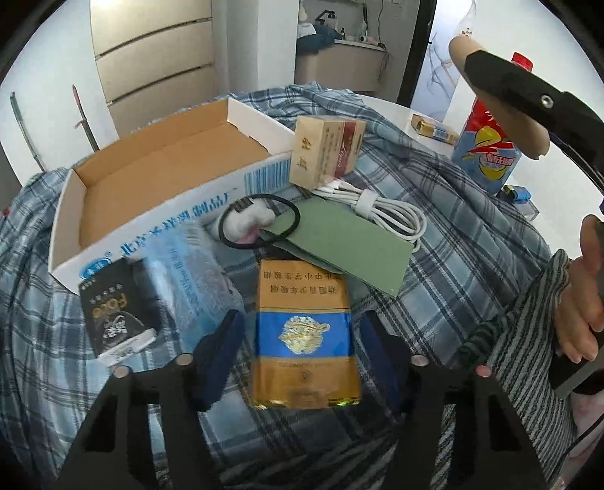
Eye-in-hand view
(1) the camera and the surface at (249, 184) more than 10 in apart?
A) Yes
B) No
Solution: B) No
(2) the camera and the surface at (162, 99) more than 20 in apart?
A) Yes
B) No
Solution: A) Yes
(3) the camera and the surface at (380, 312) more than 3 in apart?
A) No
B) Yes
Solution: B) Yes
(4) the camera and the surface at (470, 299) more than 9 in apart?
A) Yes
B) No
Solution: B) No
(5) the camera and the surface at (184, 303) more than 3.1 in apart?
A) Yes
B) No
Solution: A) Yes
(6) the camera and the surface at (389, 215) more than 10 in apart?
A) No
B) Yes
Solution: A) No
